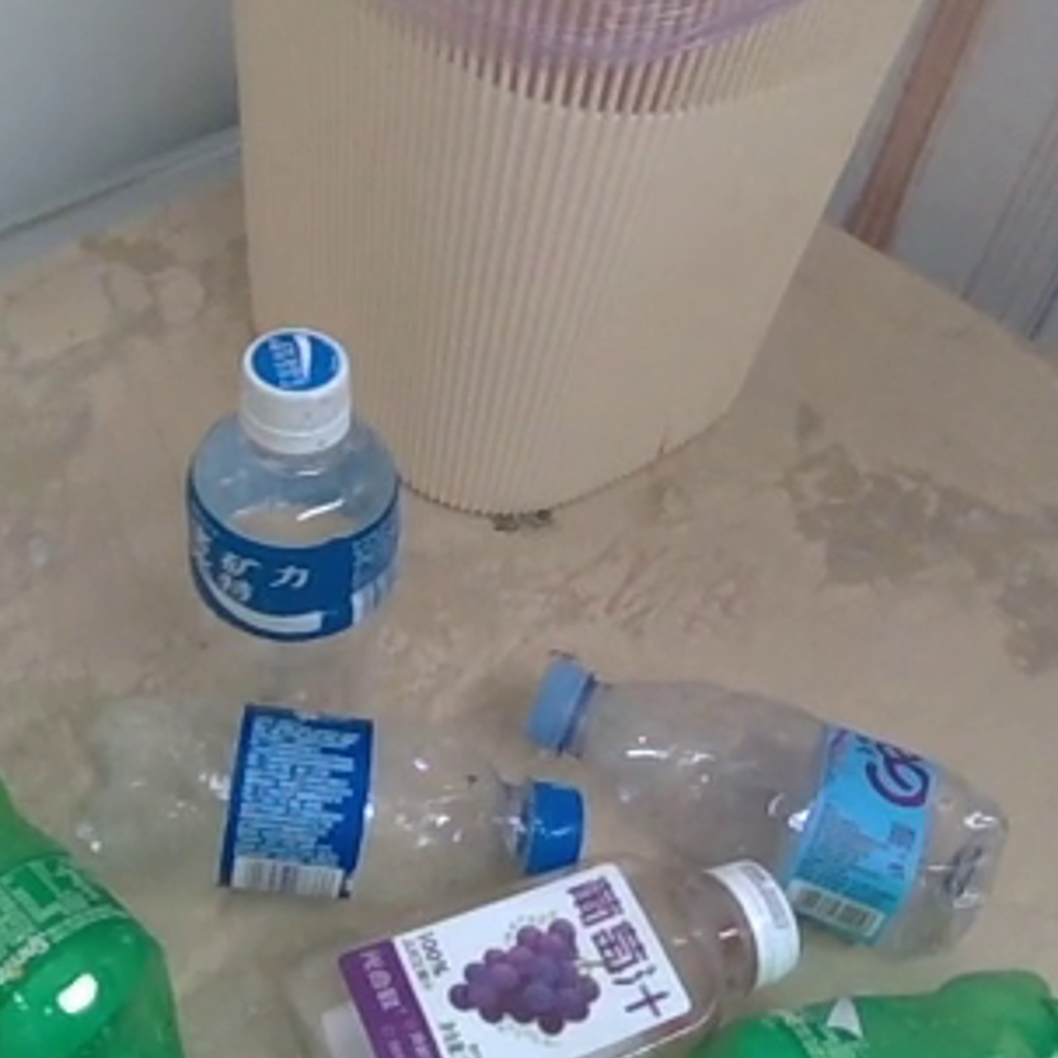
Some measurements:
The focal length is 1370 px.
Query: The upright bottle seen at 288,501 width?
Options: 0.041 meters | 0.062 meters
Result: 0.062 meters
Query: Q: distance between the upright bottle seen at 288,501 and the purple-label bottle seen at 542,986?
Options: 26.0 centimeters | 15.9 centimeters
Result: 15.9 centimeters
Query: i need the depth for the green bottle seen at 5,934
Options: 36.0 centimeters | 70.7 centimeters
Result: 36.0 centimeters
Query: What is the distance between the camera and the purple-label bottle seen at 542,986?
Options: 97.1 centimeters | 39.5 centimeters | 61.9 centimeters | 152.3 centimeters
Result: 39.5 centimeters
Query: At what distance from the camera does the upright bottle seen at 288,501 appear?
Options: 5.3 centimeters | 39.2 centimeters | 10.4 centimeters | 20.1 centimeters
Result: 39.2 centimeters
